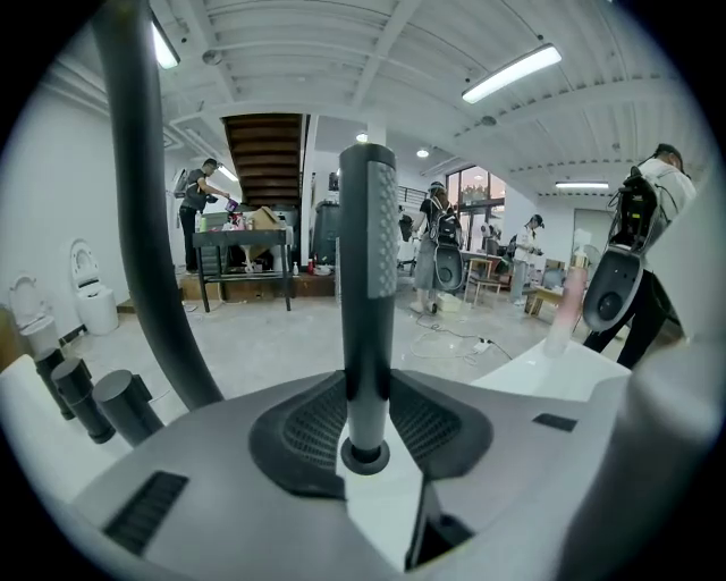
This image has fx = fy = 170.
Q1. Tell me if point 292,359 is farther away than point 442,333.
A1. No

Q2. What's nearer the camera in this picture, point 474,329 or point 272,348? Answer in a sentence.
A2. From the camera's viewpoint, the closer of point 474,329 and point 272,348 is point 272,348.

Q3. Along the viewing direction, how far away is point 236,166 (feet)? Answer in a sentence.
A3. The range from the camera to point 236,166 is 7.6 feet.

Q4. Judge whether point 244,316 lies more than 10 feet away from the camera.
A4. No

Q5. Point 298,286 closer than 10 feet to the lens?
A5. Yes

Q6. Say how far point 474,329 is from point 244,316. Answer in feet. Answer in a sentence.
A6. The distance from point 474,329 to point 244,316 is 7.8 feet.

